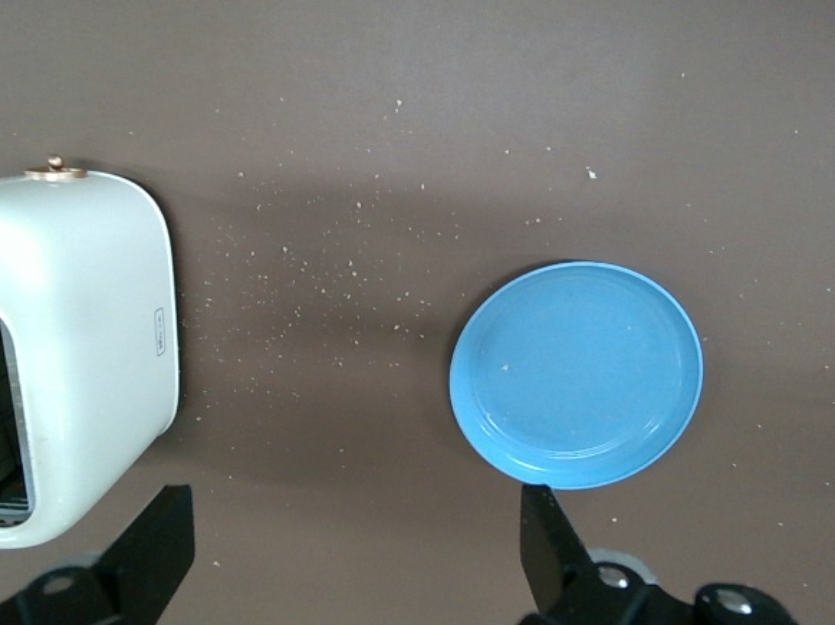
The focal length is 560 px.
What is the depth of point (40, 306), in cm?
30.1
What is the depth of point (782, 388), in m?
0.458
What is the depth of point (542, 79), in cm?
40.2
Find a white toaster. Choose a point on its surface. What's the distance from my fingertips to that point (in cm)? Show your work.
Where the fingertips would meet: pixel (359, 496), depth: about 16.4 cm
White toaster: pixel (66, 352), depth: about 31.7 cm
Ahead = object depth - fingertip depth = 31.7 - 16.4 = 15.3 cm
Right of the fingertips: about -17.7 cm
Down from the fingertips: about -2.4 cm
Total distance = sqrt(ahead^2 + right^2 + down^2) = sqrt(15.3^2 + (-17.7)^2 + (-2.4)^2) = 23.5 cm
